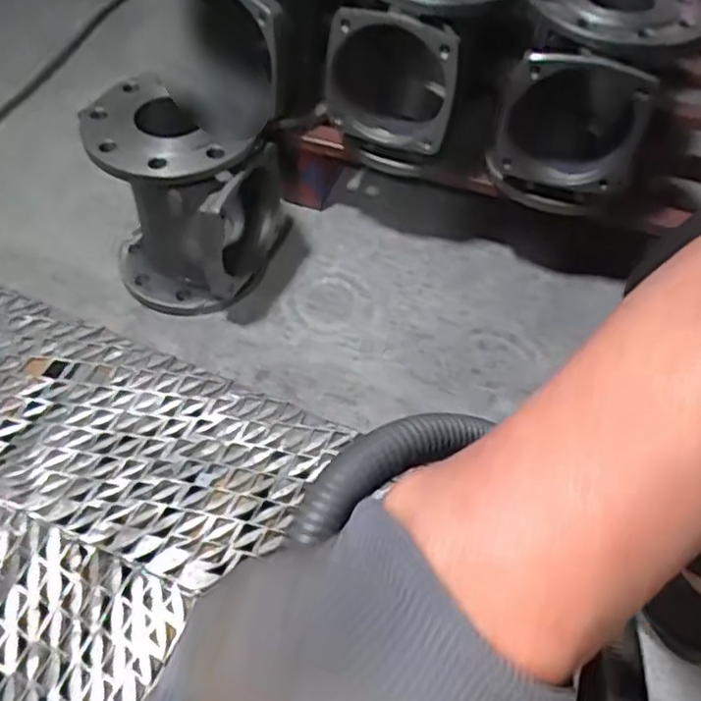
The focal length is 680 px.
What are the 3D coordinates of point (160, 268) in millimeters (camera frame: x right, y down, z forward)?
(-244, -105, 871)

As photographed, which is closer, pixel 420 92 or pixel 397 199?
pixel 420 92

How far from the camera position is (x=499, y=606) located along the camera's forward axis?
16.8cm

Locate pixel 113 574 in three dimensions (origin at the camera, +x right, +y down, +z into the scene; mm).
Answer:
(-163, 154, 468)

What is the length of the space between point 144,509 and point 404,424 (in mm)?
296

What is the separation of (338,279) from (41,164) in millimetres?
496

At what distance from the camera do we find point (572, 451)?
19.0 centimetres

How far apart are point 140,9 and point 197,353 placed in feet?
2.36

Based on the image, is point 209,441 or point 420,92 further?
point 420,92

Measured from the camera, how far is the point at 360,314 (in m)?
0.89

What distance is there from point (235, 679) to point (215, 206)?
593 millimetres

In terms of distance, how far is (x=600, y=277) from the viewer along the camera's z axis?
992 mm

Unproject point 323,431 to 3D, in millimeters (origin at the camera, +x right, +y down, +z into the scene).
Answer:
(-22, 65, 548)

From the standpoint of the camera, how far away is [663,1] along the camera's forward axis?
648 mm

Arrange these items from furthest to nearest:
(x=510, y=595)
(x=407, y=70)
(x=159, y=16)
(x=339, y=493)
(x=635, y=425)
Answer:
1. (x=159, y=16)
2. (x=407, y=70)
3. (x=339, y=493)
4. (x=635, y=425)
5. (x=510, y=595)

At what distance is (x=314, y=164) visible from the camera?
97.7cm

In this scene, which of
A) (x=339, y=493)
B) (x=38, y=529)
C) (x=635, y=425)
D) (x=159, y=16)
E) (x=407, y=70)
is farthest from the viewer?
(x=159, y=16)

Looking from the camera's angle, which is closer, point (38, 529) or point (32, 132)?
point (38, 529)

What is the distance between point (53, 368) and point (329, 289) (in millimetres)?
428

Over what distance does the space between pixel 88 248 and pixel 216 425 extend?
482mm

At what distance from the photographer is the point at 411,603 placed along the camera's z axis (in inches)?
6.76

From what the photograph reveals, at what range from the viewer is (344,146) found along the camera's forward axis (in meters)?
0.88

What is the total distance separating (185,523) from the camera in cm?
49.2
